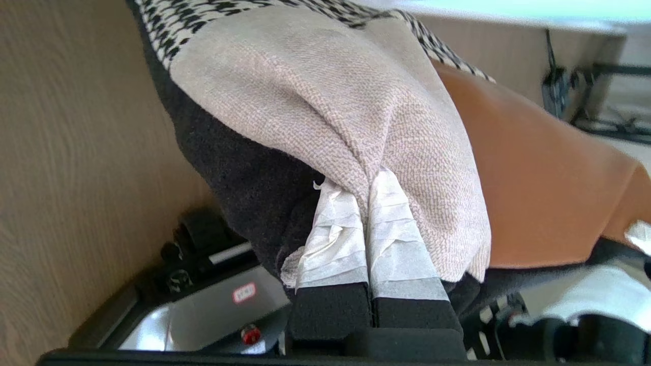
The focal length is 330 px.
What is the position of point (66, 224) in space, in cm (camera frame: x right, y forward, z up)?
(-40.1, 50.4, -5.8)

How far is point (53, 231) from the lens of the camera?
0.496 metres

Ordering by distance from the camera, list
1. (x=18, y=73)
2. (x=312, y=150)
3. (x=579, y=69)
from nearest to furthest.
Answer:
(x=312, y=150), (x=18, y=73), (x=579, y=69)

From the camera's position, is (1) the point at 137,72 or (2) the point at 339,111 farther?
(1) the point at 137,72

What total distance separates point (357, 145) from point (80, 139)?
1.750ft

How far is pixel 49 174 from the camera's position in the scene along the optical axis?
0.474 metres

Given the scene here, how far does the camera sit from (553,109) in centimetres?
132.0

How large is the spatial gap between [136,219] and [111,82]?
0.225 meters

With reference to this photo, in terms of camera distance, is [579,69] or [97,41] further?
[579,69]

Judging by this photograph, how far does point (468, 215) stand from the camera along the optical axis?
0.427ft

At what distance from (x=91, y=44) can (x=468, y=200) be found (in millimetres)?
558

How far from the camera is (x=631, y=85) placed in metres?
1.462

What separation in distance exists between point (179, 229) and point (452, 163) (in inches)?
23.39

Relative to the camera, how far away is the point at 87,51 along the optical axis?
1.534ft

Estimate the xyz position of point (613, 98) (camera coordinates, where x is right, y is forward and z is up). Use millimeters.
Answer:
(1315, 1519, 405)

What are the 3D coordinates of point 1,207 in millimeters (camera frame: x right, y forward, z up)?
(-448, 451, -28)

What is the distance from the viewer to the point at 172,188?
0.592 m

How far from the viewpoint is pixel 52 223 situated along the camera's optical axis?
0.493 meters

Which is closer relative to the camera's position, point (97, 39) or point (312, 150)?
point (312, 150)

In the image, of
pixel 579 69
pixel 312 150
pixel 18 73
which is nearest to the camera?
pixel 312 150

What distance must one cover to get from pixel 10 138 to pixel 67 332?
0.327m

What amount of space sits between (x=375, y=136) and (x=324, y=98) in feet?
0.074

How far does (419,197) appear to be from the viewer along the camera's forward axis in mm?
127
